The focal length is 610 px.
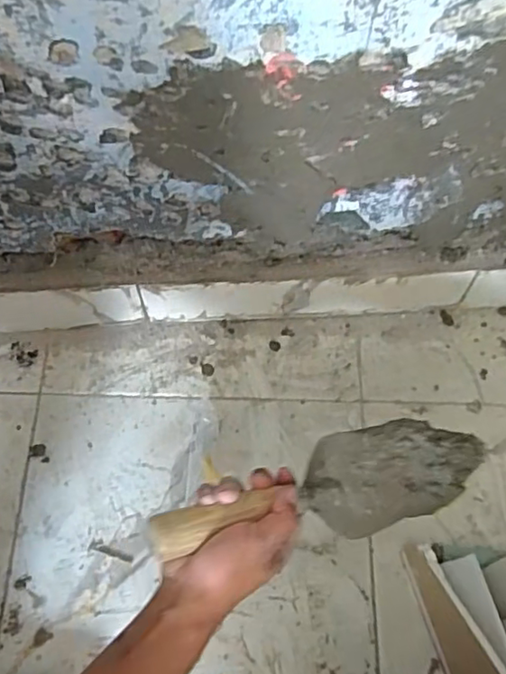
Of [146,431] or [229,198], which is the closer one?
[229,198]

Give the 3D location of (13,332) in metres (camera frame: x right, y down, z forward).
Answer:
(-0.314, -0.003, 0.778)

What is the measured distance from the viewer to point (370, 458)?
21.01 inches

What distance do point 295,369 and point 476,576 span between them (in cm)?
31.2

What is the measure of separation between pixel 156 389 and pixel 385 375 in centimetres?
28.9

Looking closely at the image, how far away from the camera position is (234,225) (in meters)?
0.655

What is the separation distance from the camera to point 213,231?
66.0 cm

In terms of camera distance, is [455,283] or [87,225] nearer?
[87,225]

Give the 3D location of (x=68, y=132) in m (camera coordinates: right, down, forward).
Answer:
(-0.159, -0.170, 0.525)

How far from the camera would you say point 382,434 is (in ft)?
1.760

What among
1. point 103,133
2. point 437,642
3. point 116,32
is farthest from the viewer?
point 437,642

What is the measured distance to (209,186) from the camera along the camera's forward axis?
1.970 ft

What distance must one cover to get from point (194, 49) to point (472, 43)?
208 mm

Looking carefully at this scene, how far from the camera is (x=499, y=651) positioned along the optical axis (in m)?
0.565

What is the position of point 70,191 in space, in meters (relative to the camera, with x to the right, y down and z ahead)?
(-0.178, -0.137, 0.591)

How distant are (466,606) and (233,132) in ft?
1.667

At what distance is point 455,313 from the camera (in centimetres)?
81.6

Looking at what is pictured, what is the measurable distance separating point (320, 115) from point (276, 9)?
10.4cm

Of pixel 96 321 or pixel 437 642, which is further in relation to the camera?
pixel 96 321

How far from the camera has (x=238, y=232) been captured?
666 mm

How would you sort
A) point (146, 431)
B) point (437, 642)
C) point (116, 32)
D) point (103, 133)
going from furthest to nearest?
point (146, 431), point (437, 642), point (103, 133), point (116, 32)

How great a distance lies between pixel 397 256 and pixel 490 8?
311 millimetres

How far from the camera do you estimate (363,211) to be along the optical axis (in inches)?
25.65
